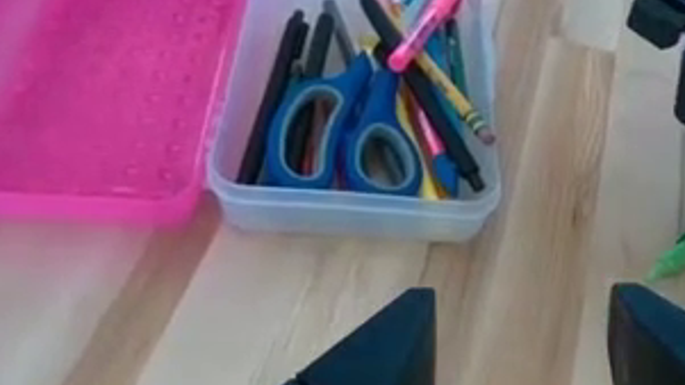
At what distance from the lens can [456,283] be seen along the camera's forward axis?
343 mm

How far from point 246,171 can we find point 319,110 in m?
0.050

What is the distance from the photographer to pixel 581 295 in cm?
33.8

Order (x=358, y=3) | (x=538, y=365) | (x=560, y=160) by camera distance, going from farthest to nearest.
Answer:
(x=358, y=3)
(x=560, y=160)
(x=538, y=365)

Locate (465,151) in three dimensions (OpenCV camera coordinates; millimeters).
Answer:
(61, -20, 360)

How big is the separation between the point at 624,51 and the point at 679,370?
41.5 cm

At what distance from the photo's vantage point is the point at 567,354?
1.045 ft

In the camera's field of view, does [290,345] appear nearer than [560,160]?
Yes

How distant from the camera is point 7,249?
0.356 m

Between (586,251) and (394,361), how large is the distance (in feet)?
0.974

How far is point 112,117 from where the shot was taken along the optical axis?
401 mm

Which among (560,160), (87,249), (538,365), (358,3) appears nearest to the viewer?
(538,365)

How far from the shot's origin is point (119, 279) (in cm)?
34.5

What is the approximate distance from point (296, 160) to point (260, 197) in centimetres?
3.5

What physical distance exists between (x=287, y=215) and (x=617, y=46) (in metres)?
0.251

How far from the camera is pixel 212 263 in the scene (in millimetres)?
351

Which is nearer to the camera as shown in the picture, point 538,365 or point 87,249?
point 538,365

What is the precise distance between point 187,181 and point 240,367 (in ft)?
0.335

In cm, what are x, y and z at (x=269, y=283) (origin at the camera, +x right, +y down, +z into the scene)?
(-3.1, 4.1, 34.4)

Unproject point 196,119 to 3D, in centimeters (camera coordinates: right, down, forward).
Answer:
(-7.4, -3.8, 40.2)

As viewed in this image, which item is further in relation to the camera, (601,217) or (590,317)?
(601,217)

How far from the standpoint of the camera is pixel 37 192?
36.7 centimetres

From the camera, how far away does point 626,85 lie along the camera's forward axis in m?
0.428
